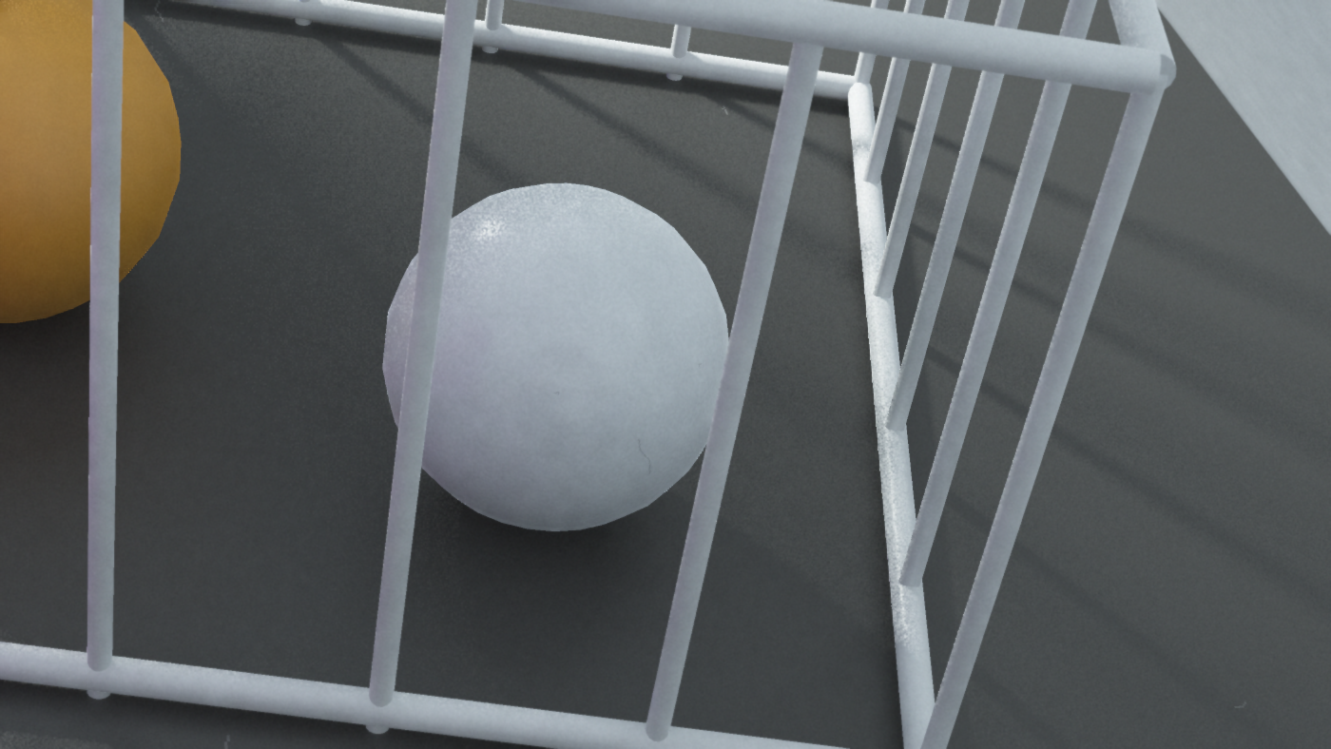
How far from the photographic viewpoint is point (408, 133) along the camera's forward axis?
53.6 cm

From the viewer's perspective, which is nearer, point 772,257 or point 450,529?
point 772,257

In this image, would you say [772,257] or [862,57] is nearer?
[772,257]

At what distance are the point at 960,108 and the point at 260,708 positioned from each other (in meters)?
0.279

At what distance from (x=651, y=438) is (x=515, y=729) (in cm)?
5.6

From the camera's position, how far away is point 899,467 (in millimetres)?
454

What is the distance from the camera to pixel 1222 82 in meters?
2.654

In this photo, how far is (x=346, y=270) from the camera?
1.605 ft

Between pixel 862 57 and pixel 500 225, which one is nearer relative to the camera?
pixel 500 225

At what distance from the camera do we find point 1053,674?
16.68 inches

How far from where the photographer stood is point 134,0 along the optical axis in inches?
22.25

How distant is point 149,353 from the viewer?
457 mm

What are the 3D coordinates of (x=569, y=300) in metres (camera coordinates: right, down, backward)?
(-0.016, -0.013, -0.393)

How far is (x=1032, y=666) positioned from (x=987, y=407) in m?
0.078

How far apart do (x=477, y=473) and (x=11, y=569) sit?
0.083m

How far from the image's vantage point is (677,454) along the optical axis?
0.408 meters

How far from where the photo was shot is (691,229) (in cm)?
52.3

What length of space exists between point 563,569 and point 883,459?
0.073m

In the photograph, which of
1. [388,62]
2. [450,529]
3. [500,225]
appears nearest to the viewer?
[500,225]

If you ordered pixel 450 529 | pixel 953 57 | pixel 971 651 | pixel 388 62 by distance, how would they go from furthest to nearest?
pixel 388 62
pixel 450 529
pixel 971 651
pixel 953 57

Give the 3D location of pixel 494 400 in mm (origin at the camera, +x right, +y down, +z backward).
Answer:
(-29, 4, -394)

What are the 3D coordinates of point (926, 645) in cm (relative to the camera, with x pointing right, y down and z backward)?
(4.7, 4.9, -41.5)

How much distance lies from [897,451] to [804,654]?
58mm
